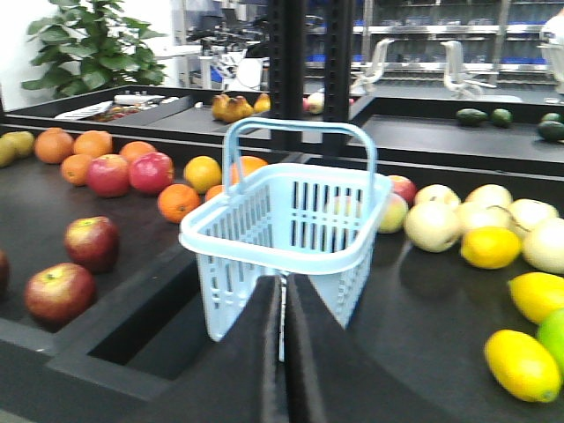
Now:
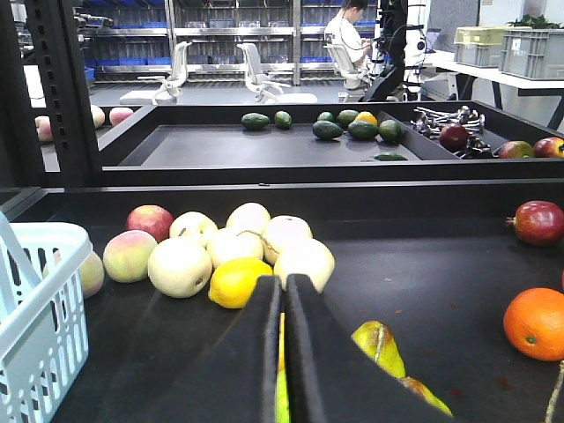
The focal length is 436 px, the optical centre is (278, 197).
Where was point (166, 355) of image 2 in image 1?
[428, 289]
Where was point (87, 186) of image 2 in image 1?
[339, 155]
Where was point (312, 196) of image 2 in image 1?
[552, 188]
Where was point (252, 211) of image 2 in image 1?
[495, 192]
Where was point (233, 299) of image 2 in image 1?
[486, 259]
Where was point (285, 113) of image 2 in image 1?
[504, 111]
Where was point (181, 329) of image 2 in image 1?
[435, 274]
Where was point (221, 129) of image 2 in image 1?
[434, 122]
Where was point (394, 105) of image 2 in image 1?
out of view
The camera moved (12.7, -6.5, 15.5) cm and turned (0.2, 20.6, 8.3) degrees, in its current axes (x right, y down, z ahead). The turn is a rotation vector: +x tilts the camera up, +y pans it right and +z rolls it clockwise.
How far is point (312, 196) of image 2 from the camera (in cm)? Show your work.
Match in image 1: (552, 188)
Lens distortion: small
Corrected for the turn = (552, 188) rotated by (-0.2, -20.6, -8.3) degrees = (364, 167)
Parallax in x = 364 − 312 = 52 px
Pixels from centre = 364 − 278 = 86 px
Depth = (focal length × move right − pixels from centre × move ahead) ÷ parallax = (436 × 12.7 − 86 × 15.5) ÷ 52 = (5537.2 − 1333) ÷ 52 = 4204.2 ÷ 52 = 80.8 cm
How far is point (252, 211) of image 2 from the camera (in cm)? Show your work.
Match in image 1: (495, 192)
Lens distortion: small
Corrected for the turn = (495, 192) rotated by (-0.2, -20.6, -8.3) degrees = (321, 176)
Parallax in x = 321 − 252 = 69 px
Pixels from centre = 321 − 278 = 43 px
Depth = (focal length × move right − pixels from centre × move ahead) ÷ parallax = (436 × 12.7 − 43 × 15.5) ÷ 69 = (5537.2 − 666.5) ÷ 69 = 4870.7 ÷ 69 = 70.6 cm
